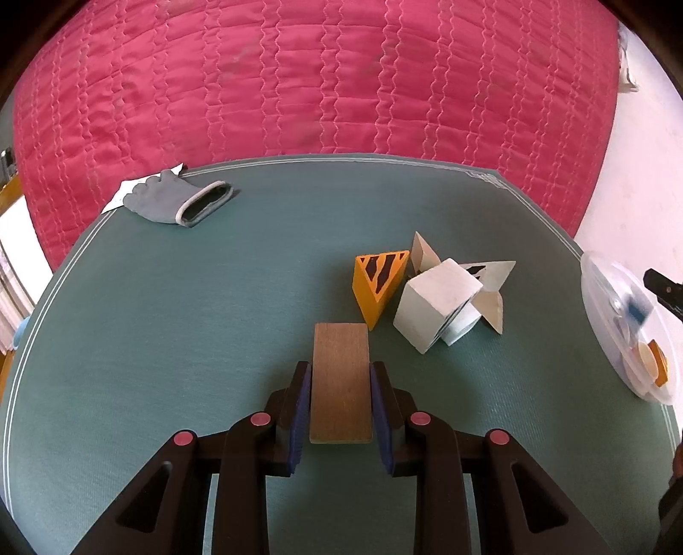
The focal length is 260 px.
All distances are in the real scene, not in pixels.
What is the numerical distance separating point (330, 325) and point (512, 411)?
127 mm

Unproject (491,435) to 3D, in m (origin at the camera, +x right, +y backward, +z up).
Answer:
(0.047, -0.065, -0.043)

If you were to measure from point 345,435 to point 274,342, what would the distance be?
0.253ft

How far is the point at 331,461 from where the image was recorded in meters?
0.113

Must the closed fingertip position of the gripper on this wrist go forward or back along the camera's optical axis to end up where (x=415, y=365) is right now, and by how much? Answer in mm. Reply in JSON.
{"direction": "forward", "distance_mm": 23}

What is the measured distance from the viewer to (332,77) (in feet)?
1.039

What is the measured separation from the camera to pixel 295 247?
22.4cm

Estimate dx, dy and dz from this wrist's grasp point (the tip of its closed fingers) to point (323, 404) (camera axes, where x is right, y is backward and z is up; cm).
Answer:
(-0.8, 2.0, -1.2)

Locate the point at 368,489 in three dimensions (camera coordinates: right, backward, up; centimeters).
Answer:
(1.3, -10.4, -9.2)

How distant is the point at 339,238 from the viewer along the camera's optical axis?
23.7 centimetres

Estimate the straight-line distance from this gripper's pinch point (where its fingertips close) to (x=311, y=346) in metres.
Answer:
0.034

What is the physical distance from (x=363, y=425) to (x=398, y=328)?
7.6cm

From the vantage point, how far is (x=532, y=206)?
13.96 inches

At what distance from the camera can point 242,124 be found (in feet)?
1.140

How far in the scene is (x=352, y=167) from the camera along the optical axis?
36.6 cm

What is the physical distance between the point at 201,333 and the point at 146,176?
0.422 m

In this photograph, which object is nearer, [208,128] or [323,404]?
[323,404]

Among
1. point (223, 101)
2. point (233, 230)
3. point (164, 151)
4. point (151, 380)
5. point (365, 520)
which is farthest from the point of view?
point (164, 151)

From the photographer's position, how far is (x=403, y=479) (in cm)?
10.7

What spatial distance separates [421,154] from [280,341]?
1.486 feet

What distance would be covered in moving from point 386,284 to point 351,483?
11.3cm

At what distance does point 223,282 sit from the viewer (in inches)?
7.54

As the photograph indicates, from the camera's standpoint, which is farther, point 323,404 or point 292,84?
point 292,84

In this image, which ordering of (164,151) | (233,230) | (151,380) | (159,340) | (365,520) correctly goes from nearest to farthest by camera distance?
(365,520) < (151,380) < (159,340) < (233,230) < (164,151)

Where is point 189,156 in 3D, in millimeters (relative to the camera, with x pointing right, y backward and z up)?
(-270, -360, 253)

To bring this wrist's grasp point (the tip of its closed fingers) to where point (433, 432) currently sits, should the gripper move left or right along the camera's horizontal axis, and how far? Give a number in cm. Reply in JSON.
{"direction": "right", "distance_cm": 2.9}

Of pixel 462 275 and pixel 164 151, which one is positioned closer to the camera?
pixel 462 275
